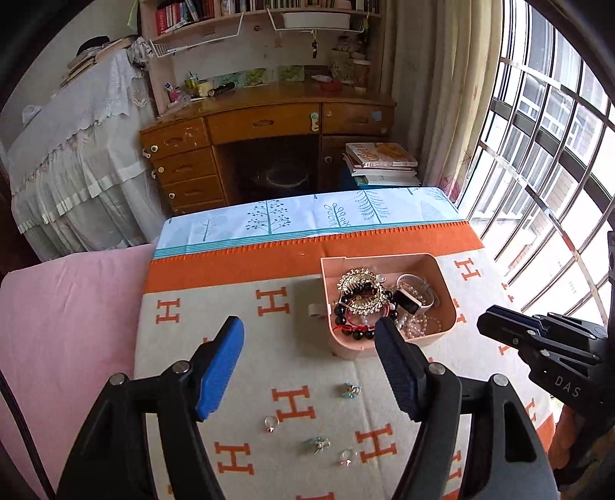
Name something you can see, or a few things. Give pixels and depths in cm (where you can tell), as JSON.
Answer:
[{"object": "wooden desk", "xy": [265, 123], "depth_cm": 87.6}, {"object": "white watch", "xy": [418, 294], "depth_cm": 32.4}, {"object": "blanket", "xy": [249, 327], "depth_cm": 31.2}, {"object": "pink sheet", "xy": [69, 315]}, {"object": "pink tray", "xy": [449, 298], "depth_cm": 28.1}, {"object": "gold comb", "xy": [355, 278], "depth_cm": 33.3}]

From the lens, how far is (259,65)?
1018 mm

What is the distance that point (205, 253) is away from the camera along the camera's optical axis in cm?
39.4

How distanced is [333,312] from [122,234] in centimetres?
137.5

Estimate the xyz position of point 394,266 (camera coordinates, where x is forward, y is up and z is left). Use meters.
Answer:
(0.342, -0.009, -0.134)

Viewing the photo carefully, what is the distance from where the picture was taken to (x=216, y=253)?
393 mm

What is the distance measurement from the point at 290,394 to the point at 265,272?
18.9 centimetres

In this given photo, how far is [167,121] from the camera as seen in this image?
782 mm

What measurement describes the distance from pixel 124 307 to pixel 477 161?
1329mm

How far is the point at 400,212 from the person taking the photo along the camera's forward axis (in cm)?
45.1

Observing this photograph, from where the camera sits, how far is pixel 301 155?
130.4 cm

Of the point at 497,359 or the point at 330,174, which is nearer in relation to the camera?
the point at 497,359

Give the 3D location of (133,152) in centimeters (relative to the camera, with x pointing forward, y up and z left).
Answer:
(85.5, 54.2, 86.2)

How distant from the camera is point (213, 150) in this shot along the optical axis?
94.5 cm

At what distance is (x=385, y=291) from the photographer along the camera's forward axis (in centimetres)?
32.0

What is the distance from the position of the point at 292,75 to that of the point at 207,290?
1381 mm

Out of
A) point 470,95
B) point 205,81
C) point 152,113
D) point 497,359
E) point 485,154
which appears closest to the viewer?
point 497,359
